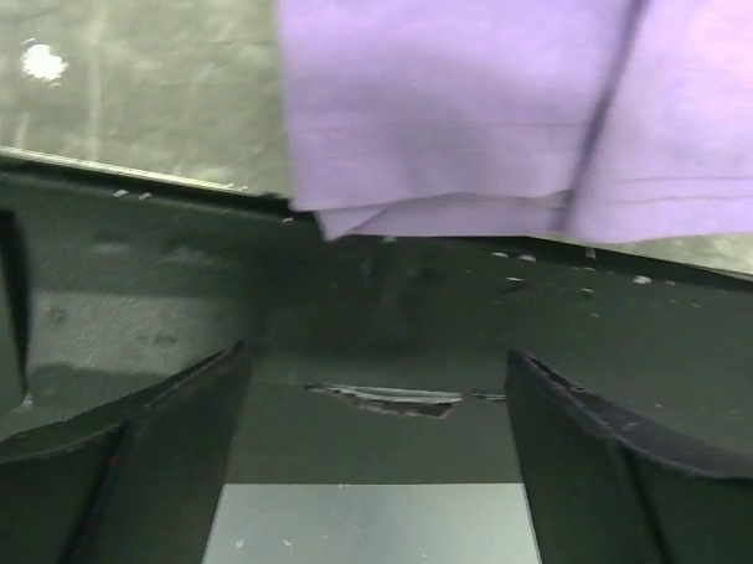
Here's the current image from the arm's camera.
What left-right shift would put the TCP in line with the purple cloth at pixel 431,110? 15 mm to the right to line up with the purple cloth at pixel 431,110.
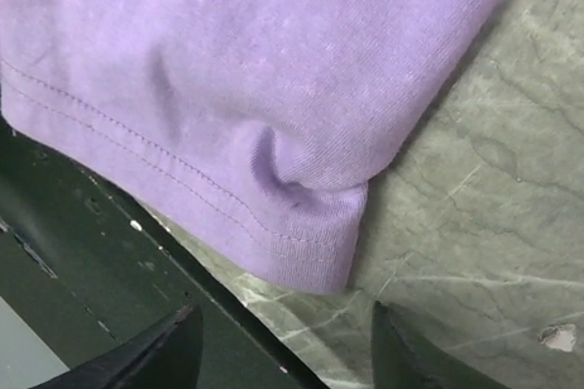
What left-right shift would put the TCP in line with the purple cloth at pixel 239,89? 11 mm to the left to line up with the purple cloth at pixel 239,89.
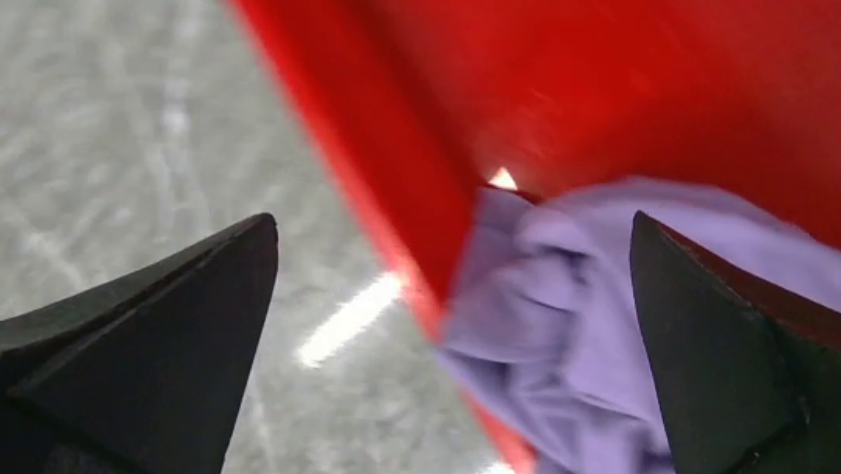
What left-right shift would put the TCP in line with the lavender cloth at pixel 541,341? 32 mm to the right to line up with the lavender cloth at pixel 541,341.
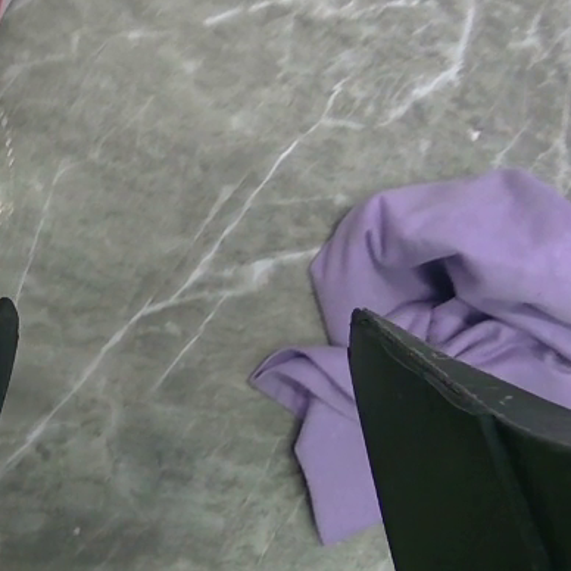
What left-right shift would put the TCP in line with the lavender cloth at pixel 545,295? 161 mm to the right to line up with the lavender cloth at pixel 545,295.
